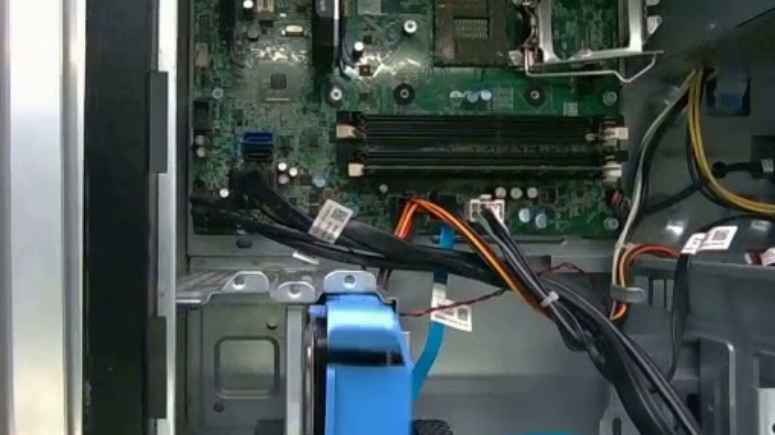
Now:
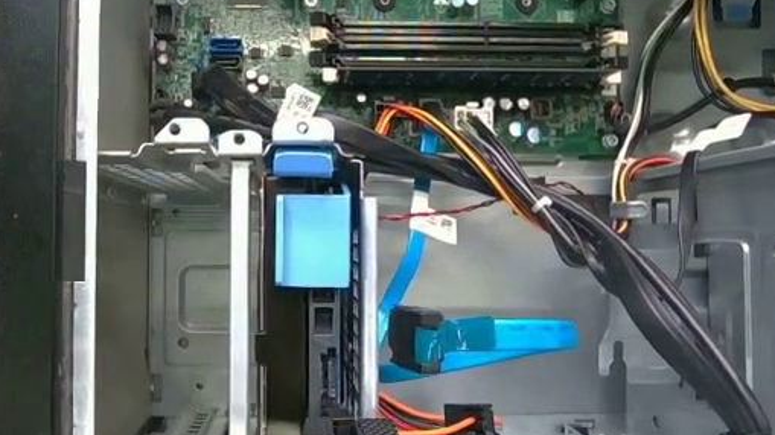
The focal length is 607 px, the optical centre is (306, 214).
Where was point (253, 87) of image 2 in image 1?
[284, 178]
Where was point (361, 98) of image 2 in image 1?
[383, 188]
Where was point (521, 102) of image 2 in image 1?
[530, 191]
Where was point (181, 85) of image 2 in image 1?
[217, 173]
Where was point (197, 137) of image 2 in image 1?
[258, 288]
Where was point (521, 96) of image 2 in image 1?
[530, 185]
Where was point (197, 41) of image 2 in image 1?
[231, 132]
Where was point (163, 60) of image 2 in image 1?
[201, 153]
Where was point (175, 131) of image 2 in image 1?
[239, 283]
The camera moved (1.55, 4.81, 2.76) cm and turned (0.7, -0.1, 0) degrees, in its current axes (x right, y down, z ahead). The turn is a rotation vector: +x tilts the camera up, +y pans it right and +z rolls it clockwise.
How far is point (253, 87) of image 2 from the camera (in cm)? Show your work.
In image 1: (284, 178)
Lens distortion: small
Without the rotation = (284, 178) rotated by (-0.7, 0.1, 0) degrees = (285, 185)
Parallax in y = 185 - 87 = 98 px
Pixels from centre = 185 - 214 = -29 px
Depth = (focal length * move down - pixels from centre * move ahead) / parallax = (607 * 4.81 - (-29) * 2.76) / 98 = (2919.67 - (-80.04)) / 98 = 2999.71 / 98 = 30.6 cm
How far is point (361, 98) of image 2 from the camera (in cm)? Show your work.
In image 1: (383, 188)
Lens distortion: small
Without the rotation = (383, 188) rotated by (-0.7, 0.1, 0) degrees = (384, 195)
Parallax in y = 195 - 98 = 97 px
Pixels from centre = 195 - 214 = -19 px
Depth = (focal length * move down - pixels from centre * move ahead) / parallax = (607 * 4.81 - (-19) * 2.76) / 97 = (2919.67 - (-52.44)) / 97 = 2972.11 / 97 = 30.6 cm
